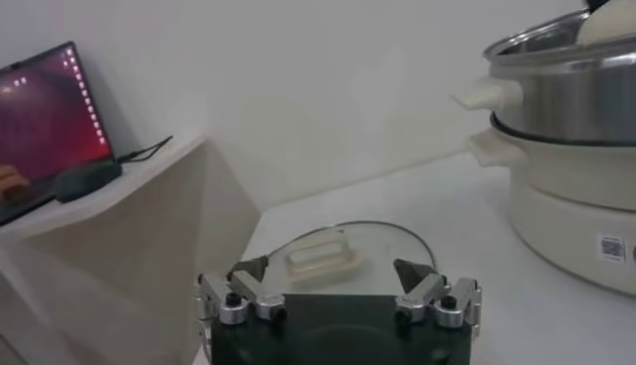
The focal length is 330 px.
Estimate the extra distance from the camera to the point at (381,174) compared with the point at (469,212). 22.4 cm
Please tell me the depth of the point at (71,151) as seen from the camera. 64.4 cm
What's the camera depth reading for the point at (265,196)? 73.7 cm
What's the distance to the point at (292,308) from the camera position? 15.5 cm
